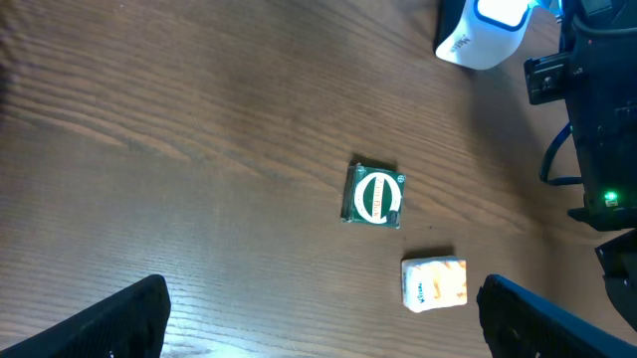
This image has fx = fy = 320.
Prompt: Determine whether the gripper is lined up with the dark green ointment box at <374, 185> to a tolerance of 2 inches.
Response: no

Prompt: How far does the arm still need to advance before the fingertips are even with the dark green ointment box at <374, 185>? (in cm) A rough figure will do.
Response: approximately 25 centimeters

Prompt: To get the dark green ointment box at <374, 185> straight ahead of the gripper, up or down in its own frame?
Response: down

